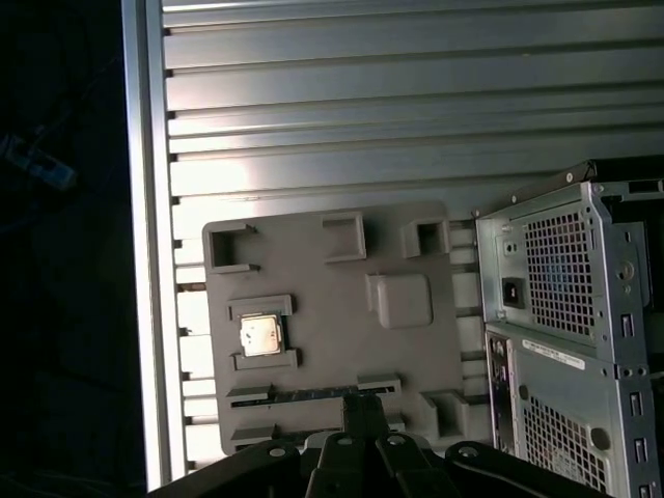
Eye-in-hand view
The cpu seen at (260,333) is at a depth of 13.8 inches.
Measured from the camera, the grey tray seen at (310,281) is 14.3 inches away.
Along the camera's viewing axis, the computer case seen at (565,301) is 10.2 inches out.
